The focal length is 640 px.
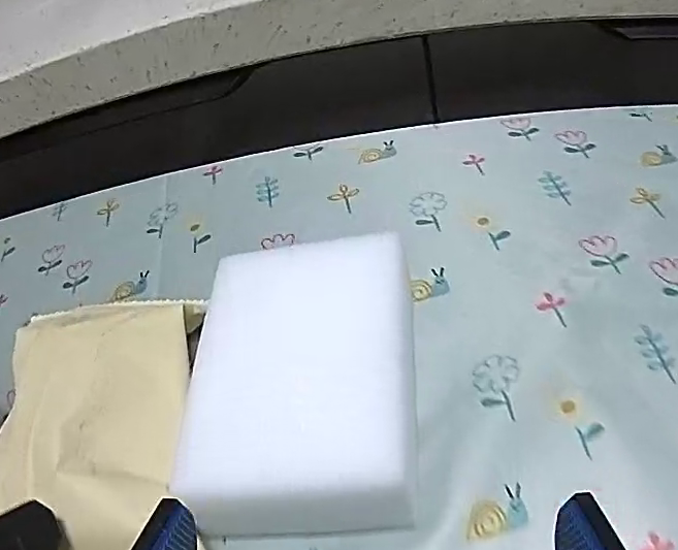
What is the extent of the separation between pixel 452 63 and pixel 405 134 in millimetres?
81

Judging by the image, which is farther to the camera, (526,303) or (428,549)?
(526,303)

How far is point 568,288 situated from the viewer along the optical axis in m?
0.228

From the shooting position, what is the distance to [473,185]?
0.925 feet

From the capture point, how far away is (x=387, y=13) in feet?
1.109

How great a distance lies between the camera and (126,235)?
0.318 meters

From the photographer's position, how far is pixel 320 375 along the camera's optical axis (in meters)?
0.187

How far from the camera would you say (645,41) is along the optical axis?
0.342m

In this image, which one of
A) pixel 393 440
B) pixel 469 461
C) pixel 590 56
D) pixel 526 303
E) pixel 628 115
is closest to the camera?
pixel 393 440

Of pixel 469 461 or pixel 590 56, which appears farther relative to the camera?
pixel 590 56

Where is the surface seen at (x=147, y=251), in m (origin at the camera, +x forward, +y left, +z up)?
(0.303, 0.093, 0.013)

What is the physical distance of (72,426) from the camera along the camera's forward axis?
0.189 meters

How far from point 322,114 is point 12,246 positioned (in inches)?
7.96

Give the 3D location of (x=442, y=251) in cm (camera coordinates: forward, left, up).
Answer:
(25.6, -4.1, 1.0)

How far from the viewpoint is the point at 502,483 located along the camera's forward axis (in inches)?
7.11

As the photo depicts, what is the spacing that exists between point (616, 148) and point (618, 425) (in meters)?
0.154

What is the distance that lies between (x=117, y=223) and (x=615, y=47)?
30.5 centimetres

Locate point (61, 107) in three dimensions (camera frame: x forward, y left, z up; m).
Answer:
(0.371, 0.176, 0.109)

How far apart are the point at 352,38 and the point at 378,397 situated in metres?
0.242

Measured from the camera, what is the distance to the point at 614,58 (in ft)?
1.156

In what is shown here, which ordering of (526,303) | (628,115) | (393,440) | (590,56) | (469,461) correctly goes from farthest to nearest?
(590,56) > (628,115) > (526,303) > (469,461) > (393,440)

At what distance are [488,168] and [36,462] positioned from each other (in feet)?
0.736

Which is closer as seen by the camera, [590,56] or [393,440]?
[393,440]
